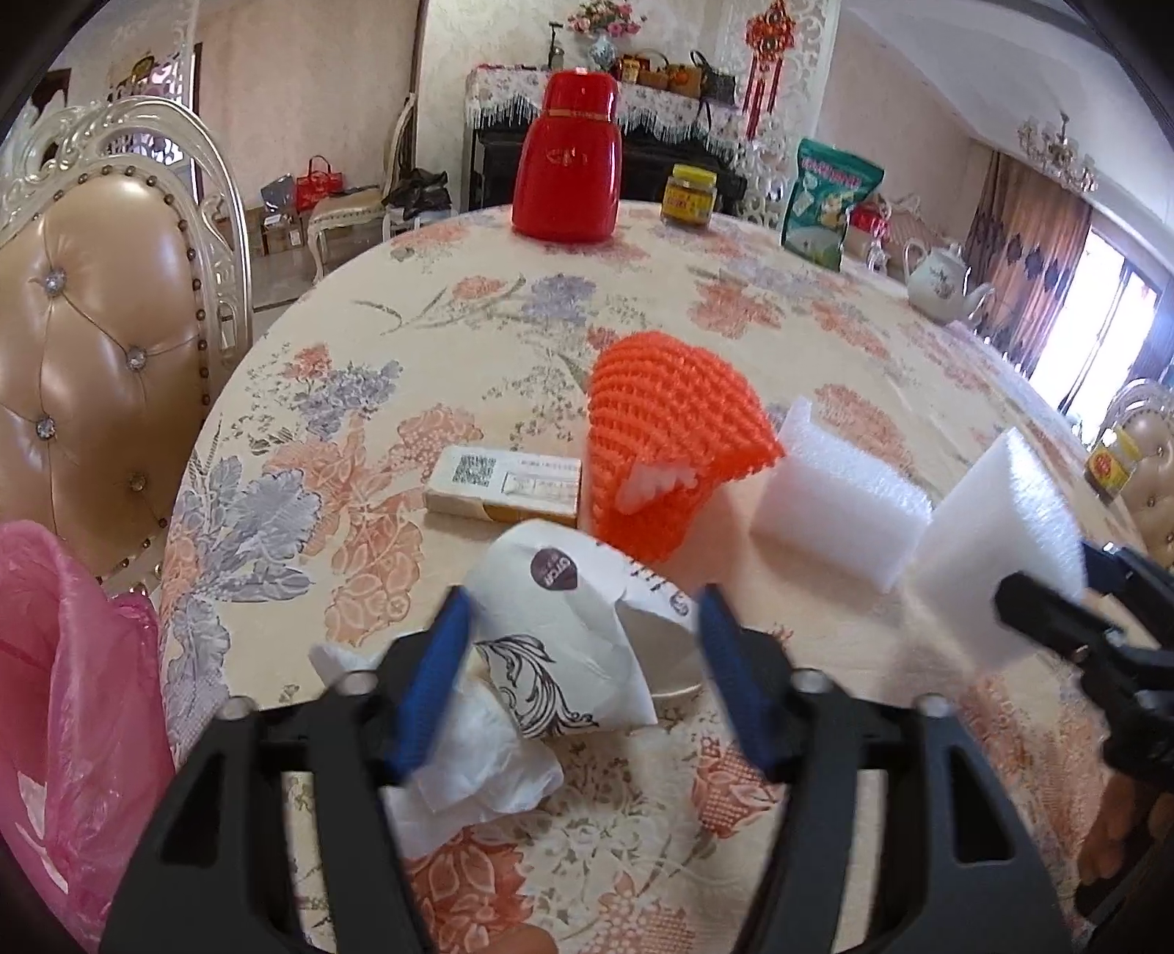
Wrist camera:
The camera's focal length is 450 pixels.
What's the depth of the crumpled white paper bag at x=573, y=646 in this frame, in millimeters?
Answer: 114
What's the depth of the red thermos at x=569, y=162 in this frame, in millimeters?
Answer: 435
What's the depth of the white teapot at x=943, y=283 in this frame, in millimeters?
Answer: 584
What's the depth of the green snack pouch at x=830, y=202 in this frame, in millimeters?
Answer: 605
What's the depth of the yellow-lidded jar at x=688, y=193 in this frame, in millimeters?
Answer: 620
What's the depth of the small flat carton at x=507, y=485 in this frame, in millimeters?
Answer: 190
